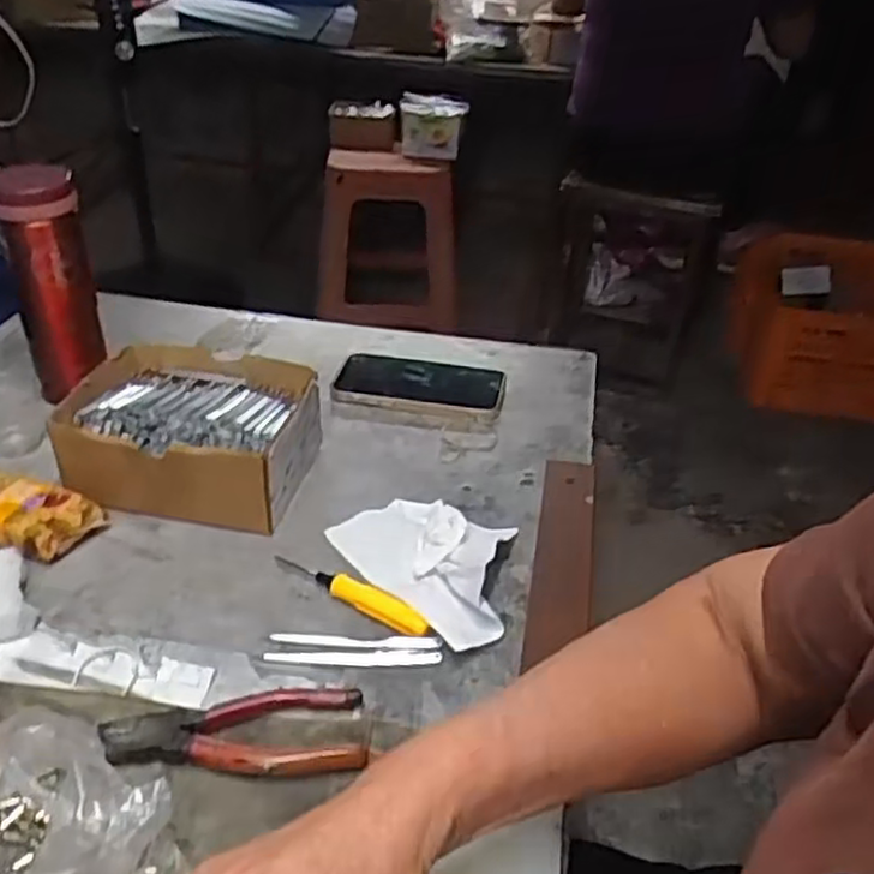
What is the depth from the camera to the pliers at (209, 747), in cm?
45.2
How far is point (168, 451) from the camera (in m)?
0.601
